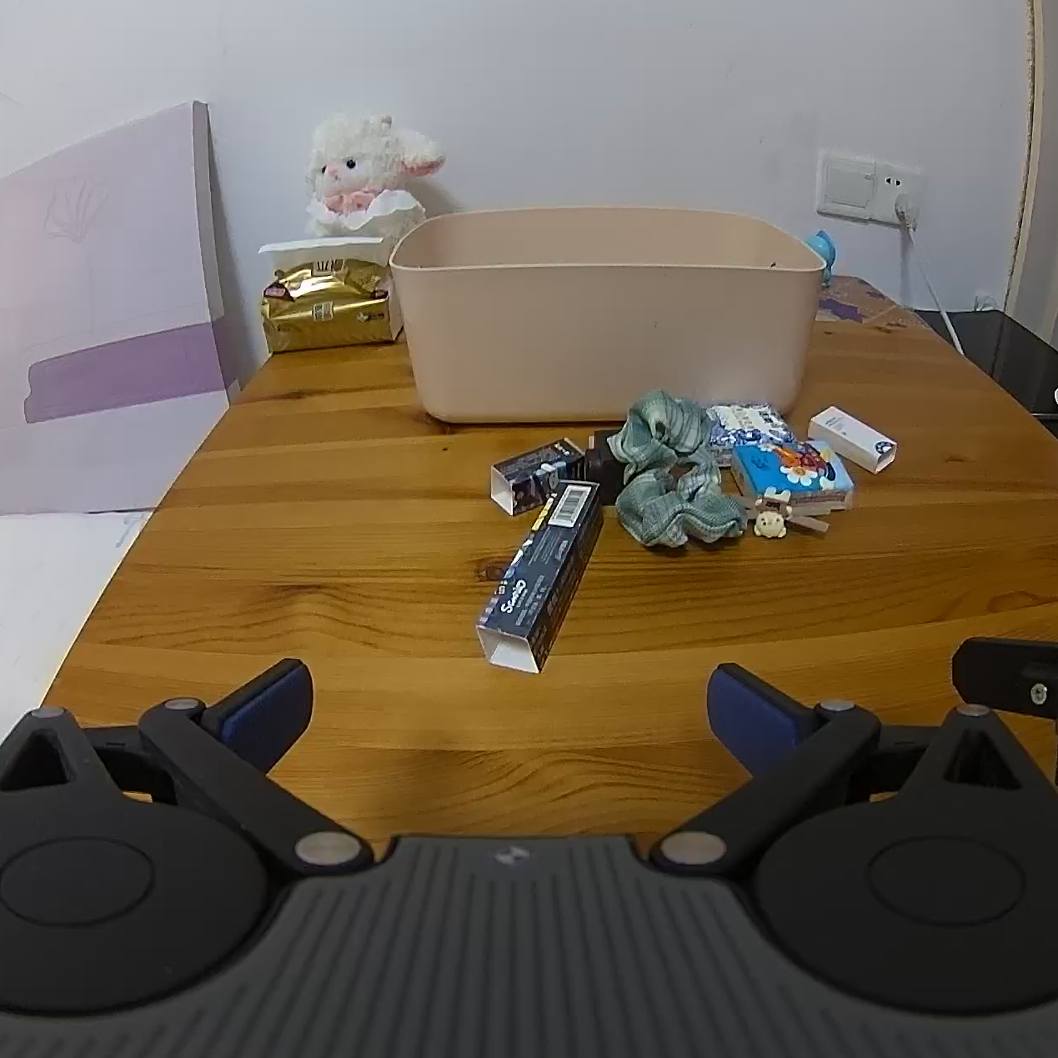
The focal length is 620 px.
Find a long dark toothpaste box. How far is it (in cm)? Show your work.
Pixel: (545, 577)
Endpoints: (510, 559), (577, 587)
Apparent size = √((577 - 510)² + (587 - 559)²) = 73 px
Actual size ≈ 3.5 cm
Distance = focal length · actual size / apparent size = 620 · 3.5 / 73 = 29.7 cm
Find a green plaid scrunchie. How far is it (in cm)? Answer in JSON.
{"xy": [670, 473], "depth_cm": 33.5}
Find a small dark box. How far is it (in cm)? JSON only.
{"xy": [535, 473], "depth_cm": 34.5}
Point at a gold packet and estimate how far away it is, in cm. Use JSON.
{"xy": [327, 307], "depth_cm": 55.8}
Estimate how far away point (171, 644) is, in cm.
28.6
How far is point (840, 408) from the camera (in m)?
0.438
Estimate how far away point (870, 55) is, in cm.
54.9
